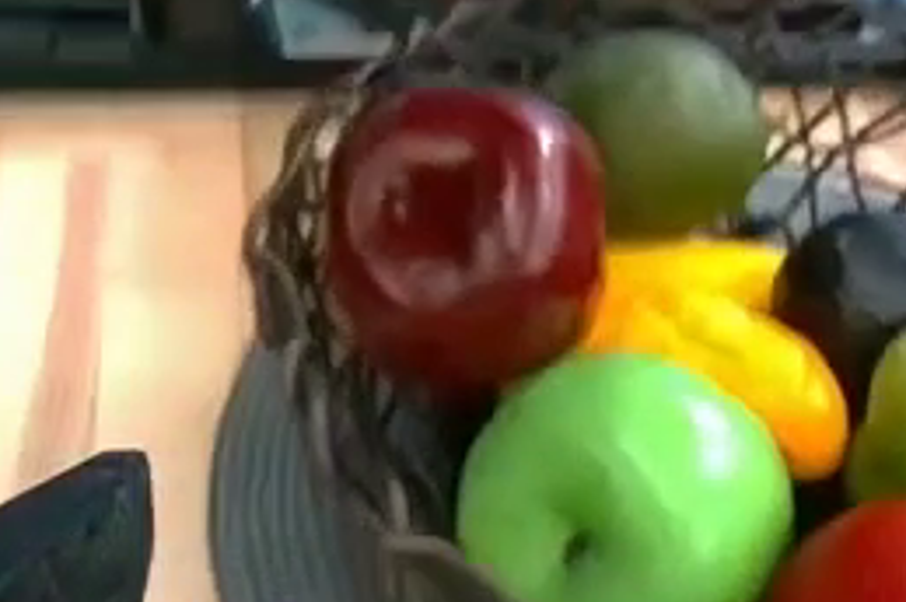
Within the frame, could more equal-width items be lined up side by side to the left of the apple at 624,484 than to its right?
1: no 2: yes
2

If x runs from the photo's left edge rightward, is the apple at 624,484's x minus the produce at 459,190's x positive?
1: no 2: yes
2

